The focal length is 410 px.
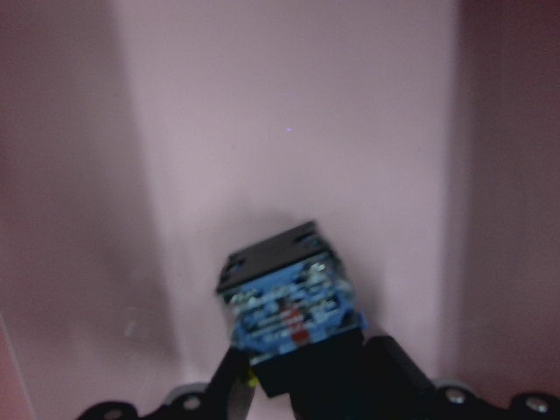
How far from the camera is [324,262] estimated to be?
115 mm

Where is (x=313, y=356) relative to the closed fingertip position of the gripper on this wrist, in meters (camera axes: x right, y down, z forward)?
(-0.003, -0.016, -0.044)

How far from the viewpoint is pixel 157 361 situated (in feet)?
0.484

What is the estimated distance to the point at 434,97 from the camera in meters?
0.122

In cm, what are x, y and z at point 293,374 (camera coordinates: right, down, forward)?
(0.3, 4.7, 11.7)

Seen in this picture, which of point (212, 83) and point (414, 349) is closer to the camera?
point (212, 83)

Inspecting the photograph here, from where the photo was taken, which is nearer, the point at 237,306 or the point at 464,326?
the point at 237,306

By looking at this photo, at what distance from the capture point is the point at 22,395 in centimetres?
15.1

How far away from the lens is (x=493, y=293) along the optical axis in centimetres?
14.1

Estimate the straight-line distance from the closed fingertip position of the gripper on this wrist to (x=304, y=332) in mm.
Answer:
51

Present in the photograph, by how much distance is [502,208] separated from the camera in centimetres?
13.2

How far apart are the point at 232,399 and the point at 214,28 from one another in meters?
0.104

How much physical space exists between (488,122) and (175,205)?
0.331 feet

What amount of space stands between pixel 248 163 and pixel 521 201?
89 mm

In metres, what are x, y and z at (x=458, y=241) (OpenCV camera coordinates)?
(0.059, 0.010, 0.135)

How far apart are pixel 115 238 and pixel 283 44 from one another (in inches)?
3.20

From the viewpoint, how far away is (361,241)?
0.135 metres

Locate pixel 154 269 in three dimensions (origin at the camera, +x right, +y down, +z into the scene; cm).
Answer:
(-4.3, 2.0, 13.7)

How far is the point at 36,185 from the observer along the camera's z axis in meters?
0.129

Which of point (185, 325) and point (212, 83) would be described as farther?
point (185, 325)

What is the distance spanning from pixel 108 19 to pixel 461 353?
160 mm

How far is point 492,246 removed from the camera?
0.446 feet

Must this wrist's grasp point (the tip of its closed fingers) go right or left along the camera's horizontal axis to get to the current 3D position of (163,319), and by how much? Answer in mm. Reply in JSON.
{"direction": "left", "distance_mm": 53}

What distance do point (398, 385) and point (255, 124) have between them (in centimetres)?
8.5
